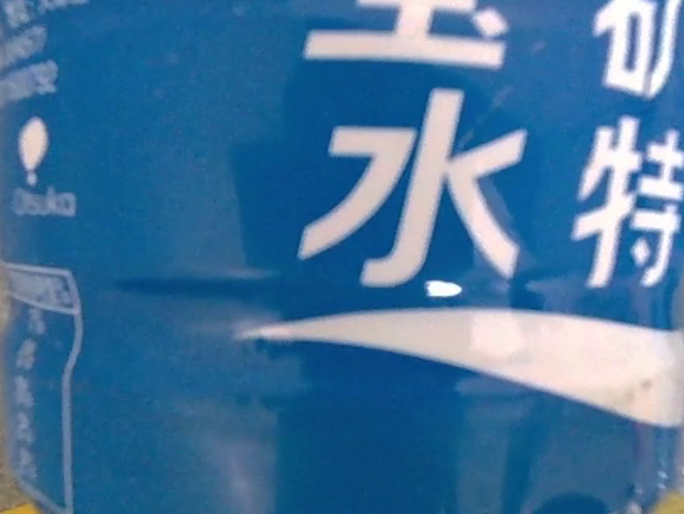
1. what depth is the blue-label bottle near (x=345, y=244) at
approximately 53 millimetres
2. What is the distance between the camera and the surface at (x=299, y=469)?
approximately 53 millimetres
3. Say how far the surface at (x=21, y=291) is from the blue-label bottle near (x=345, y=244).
approximately 35 millimetres
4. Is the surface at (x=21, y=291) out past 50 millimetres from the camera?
yes
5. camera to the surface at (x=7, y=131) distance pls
approximately 64 millimetres
